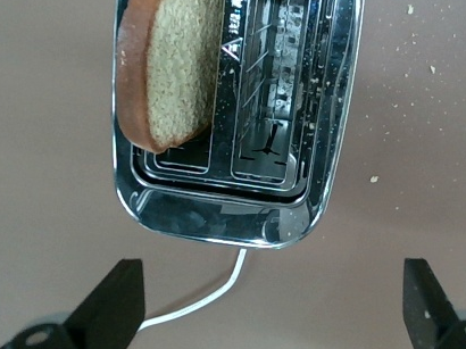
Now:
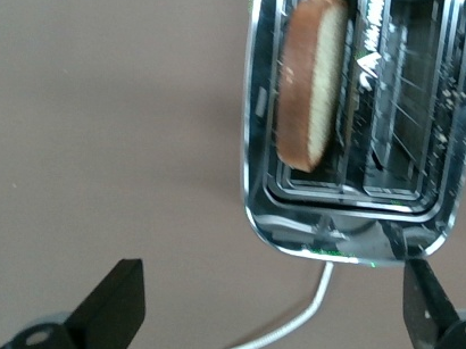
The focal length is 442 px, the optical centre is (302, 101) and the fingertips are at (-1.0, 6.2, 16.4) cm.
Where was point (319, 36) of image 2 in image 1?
[158, 18]
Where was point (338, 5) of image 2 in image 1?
out of view
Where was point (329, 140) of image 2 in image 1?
[203, 122]
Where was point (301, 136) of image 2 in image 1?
[138, 119]
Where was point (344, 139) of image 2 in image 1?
[212, 122]
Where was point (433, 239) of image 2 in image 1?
[307, 223]
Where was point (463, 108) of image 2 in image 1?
[327, 96]
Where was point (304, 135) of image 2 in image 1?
[142, 117]
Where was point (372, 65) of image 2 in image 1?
[233, 47]
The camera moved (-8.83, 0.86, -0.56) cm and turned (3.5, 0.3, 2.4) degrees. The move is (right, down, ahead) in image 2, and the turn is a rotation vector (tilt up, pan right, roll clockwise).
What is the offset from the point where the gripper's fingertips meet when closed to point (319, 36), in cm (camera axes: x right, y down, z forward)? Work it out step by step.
In image 1: (158, 18)
Lens distortion: small
Without the rotation = (158, 18) rotated by (-3.5, -0.3, -2.4) degrees = (154, 52)
Parallax in x = 154 − 319 = -165 px
Pixels from centre = 154 − 302 = -148 px
Depth = (focal length × move right − pixels from centre × move ahead) / parallax = (442 × (-8.83) − (-148) × (-0.56)) / (-165) = (-3902.86 − 82.88) / (-165) = -3985.74 / (-165) = 24.2 cm
Right of the camera = (x − centre x) × depth / focal length = (319 − 302) × 24.2 / 442 = 0.9 cm
Down from the camera = (y − centre y) × depth / focal length = (36 − 101) × 24.2 / 442 = -3.6 cm
Offset = (right, down, depth) − fingertips = (0.9, -3.6, 24.2) − (-1.0, 6.2, 16.4) = (1.9, -9.8, 7.8) cm
Would closing now pinch that exact spot? no
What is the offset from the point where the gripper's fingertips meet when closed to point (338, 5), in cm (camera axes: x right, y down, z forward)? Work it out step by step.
In image 1: out of view, so can't triangulate
Estimated depth ≈ 27.5 cm
Right of the camera = (x − centre x) × depth / focal length = (338 − 302) × 27.5 / 442 = 2.2 cm
Down from the camera = (y − centre y) × depth / focal length = (5 − 101) × 27.5 / 442 = -6.0 cm
Offset = (right, down, depth) − fingertips = (2.2, -6.0, 27.5) − (-1.0, 6.2, 16.4) = (3.2, -12.2, 11.1) cm
Would closing now pinch that exact spot? no
